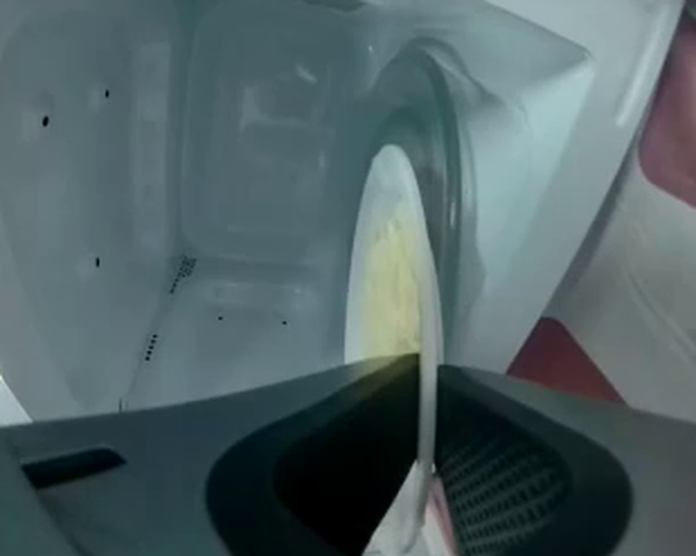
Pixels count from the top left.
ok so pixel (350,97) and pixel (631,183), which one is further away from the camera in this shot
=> pixel (350,97)
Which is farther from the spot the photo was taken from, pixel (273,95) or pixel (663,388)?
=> pixel (273,95)
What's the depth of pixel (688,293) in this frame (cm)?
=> approximately 7.4 cm
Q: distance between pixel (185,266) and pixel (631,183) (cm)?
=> approximately 37.9 cm
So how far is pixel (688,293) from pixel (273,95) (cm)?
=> approximately 31.3 cm
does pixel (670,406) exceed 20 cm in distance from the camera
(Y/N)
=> N
